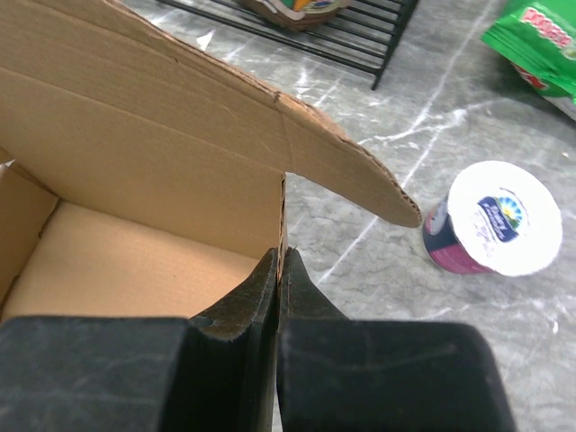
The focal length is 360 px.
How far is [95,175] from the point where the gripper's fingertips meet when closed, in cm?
11.2

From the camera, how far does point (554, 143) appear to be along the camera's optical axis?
12.37 inches

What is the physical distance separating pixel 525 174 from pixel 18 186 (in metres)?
0.318

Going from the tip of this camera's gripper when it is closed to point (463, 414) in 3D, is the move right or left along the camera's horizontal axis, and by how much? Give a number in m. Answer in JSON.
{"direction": "right", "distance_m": 0.019}

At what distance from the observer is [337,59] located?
30.5cm

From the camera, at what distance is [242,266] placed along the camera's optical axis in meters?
0.238

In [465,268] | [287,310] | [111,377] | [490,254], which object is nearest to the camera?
[111,377]

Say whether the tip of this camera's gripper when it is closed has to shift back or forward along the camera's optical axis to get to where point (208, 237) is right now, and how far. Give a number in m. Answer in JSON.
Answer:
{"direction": "forward", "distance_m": 0.075}

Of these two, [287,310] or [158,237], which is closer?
[287,310]

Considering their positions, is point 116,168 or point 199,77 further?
point 116,168

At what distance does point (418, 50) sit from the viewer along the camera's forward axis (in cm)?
33.0

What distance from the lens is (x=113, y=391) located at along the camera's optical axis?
3.0cm

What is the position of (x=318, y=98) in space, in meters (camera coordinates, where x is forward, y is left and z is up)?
(0.303, -0.020, 0.099)

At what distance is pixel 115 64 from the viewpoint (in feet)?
0.330

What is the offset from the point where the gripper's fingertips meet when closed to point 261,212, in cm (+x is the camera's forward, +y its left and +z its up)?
(1.4, 1.0, 1.9)

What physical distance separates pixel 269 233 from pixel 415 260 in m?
0.137

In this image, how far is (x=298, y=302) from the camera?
0.088 metres

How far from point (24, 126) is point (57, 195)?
9.5 centimetres

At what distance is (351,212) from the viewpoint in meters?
0.275

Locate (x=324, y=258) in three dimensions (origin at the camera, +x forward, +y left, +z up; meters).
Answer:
(0.261, -0.022, -0.033)

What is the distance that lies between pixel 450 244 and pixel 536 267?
1.92 inches

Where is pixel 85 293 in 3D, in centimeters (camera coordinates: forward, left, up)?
(22.9, 13.7, -5.2)

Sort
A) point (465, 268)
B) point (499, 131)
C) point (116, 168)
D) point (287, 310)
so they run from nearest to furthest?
1. point (287, 310)
2. point (116, 168)
3. point (465, 268)
4. point (499, 131)

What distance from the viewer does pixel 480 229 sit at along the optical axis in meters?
0.211

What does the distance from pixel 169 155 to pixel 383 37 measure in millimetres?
268

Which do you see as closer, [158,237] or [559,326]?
[158,237]

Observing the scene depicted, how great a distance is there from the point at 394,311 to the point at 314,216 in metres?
0.091
